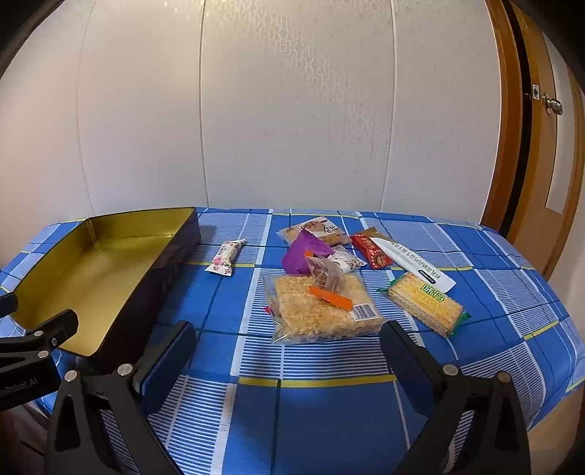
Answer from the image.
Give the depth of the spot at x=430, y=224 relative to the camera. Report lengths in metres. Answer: 0.399 m.
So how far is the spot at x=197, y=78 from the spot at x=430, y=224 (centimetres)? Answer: 56.4 cm.
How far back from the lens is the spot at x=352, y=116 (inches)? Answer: 14.5 in.
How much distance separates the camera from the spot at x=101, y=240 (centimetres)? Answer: 34.0 cm.
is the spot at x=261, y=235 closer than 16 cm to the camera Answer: No.
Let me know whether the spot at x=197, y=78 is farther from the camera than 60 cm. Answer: No.
